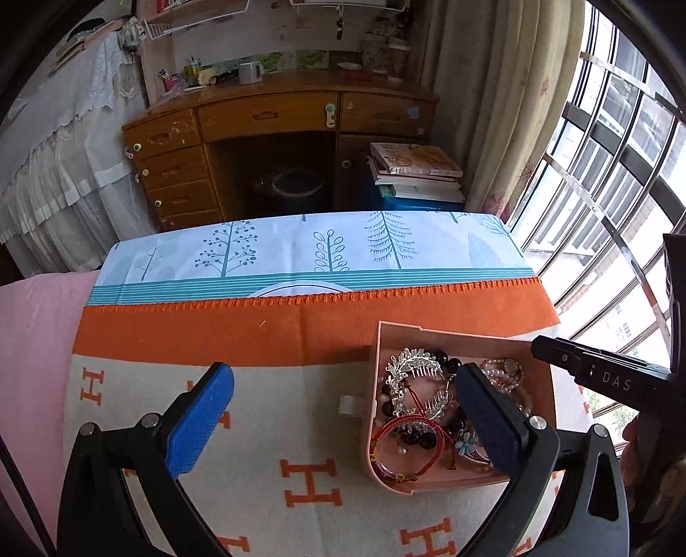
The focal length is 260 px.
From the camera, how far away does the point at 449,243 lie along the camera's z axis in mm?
337

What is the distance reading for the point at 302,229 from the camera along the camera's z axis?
1.109ft

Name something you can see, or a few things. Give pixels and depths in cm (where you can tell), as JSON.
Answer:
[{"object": "cream blanket", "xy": [266, 428], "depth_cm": 19.7}, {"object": "silver leaf hair comb", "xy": [411, 362], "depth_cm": 21.1}, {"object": "pink tray", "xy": [371, 385], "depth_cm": 18.7}, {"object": "barred window", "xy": [608, 171]}, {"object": "wooden desk", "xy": [266, 115], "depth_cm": 71.7}, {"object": "pale blue cloth", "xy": [299, 244], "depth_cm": 32.1}]

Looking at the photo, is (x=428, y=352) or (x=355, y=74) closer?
(x=428, y=352)

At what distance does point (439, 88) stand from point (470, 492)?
1.082 m

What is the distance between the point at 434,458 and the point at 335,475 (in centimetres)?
8.2

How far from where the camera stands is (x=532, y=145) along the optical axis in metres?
0.390

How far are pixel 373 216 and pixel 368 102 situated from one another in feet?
2.051

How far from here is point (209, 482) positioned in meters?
0.162

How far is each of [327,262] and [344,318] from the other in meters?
0.077

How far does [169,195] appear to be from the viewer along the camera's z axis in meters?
0.898

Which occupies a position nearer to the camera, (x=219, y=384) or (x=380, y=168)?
(x=219, y=384)

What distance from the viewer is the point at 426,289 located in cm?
28.7

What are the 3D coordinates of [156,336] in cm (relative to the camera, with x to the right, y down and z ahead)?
(-20.5, 5.1, 23.6)

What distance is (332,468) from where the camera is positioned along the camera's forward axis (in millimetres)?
181

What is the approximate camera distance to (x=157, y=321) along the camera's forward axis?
247 mm

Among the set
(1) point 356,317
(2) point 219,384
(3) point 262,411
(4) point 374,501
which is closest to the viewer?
(2) point 219,384

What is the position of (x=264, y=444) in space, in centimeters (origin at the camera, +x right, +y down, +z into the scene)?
(-6.5, 13.0, 18.9)
